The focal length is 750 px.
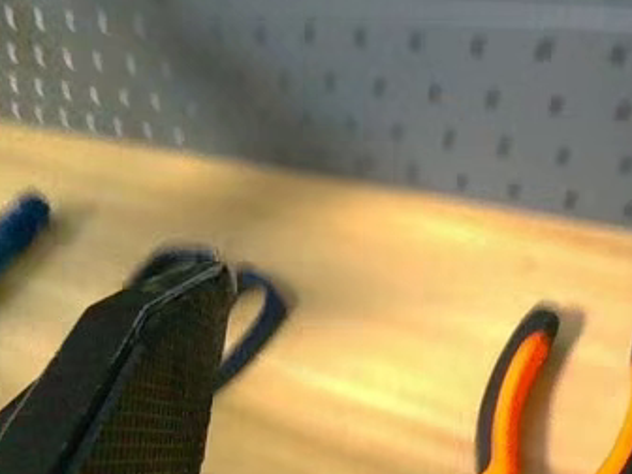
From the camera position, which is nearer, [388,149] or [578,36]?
[578,36]

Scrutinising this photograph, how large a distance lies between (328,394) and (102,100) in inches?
9.33

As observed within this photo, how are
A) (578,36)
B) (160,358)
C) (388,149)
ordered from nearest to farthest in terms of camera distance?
(160,358)
(578,36)
(388,149)

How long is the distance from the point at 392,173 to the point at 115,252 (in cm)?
13.8

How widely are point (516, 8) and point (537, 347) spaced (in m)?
0.119

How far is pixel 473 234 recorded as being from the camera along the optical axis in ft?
1.021

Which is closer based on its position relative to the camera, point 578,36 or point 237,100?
point 578,36

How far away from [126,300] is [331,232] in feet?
0.818

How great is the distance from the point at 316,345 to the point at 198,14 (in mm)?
156

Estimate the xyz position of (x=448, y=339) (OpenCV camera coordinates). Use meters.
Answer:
(0.050, 0.038, 0.274)

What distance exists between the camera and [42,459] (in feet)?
0.210

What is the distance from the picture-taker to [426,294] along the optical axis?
293mm

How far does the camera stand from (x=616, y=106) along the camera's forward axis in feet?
0.864

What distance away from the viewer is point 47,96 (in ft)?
1.490

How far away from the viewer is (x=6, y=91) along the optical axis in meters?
0.478

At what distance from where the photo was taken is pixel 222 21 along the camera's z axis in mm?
331

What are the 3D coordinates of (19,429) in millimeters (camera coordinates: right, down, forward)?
(-25, 17, 68)

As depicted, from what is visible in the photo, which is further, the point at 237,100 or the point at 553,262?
the point at 237,100

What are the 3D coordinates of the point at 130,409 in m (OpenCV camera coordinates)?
(-0.017, 0.016, 0.072)

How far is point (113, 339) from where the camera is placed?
77mm

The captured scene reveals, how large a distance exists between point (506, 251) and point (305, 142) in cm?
11.7

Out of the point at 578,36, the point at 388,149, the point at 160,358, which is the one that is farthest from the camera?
the point at 388,149

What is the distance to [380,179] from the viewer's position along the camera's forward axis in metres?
0.357
